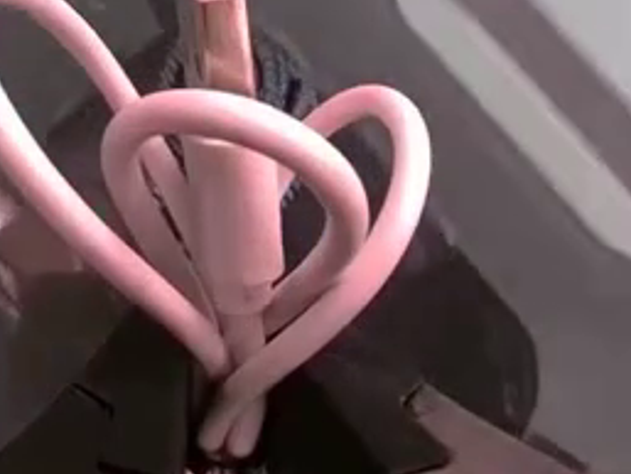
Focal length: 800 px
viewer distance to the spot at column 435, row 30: 7.2 inches
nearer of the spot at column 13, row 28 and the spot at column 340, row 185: the spot at column 340, row 185
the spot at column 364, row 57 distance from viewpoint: 7.2 inches
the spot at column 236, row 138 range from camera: 3.2 inches
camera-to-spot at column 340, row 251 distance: 3.5 inches
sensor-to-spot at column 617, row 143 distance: 7.5 inches
